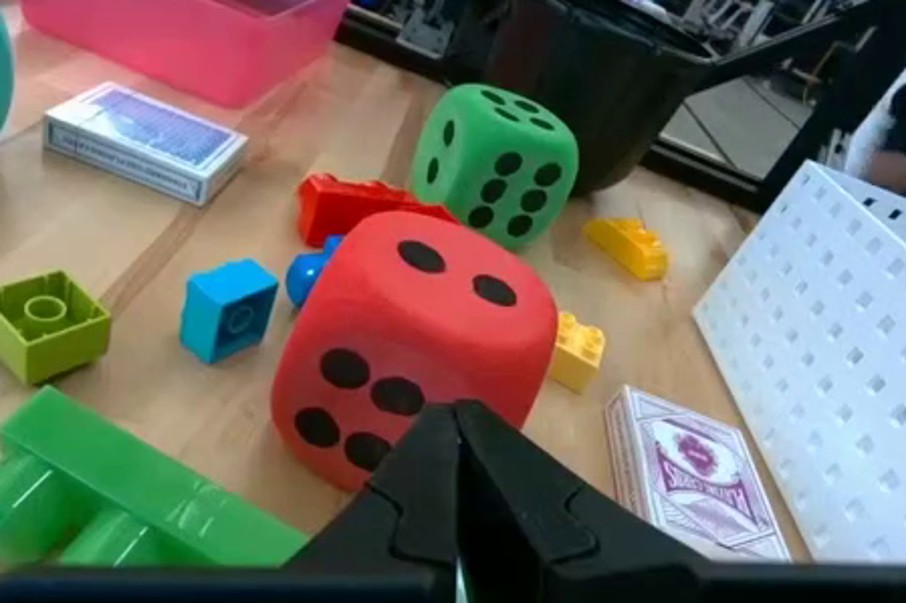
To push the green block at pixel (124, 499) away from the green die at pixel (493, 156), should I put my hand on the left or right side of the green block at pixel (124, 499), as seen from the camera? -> right
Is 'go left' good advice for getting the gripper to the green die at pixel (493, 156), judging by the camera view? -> no
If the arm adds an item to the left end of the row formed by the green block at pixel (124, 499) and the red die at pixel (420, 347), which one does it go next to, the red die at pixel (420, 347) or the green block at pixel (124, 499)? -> the green block
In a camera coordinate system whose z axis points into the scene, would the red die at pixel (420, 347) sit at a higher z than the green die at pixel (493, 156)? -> no
